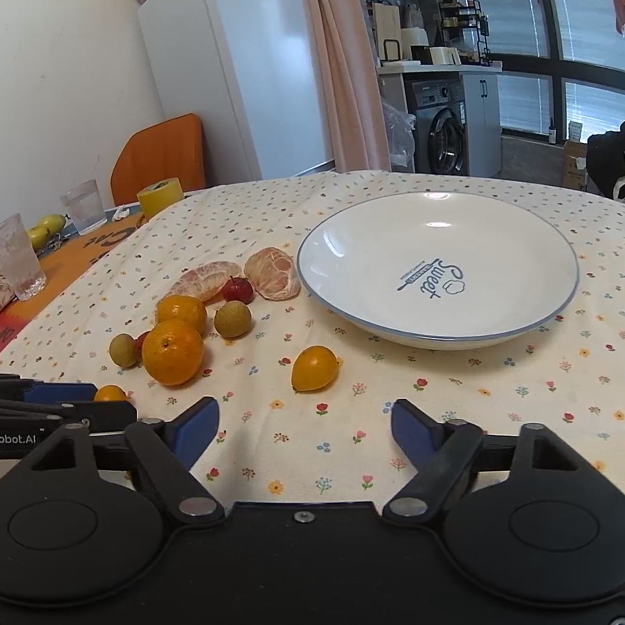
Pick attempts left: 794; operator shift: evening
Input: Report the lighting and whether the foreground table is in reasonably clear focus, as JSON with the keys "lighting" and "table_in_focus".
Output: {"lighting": "indoor, fairly bright", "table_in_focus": true}
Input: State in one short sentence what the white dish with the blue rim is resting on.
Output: The dish is resting on a patterned tablecloth.
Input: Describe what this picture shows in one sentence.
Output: A black gripper faces a table with a flower-patterned cloth, on which lie assorted fruits and a large white dish, with a washing machine and cabinets in the room behind.
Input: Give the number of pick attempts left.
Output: 794 pick attempts
Input: need width of the yellow fruit at <314, 368>
Measure in cm.
Output: 2.7cm
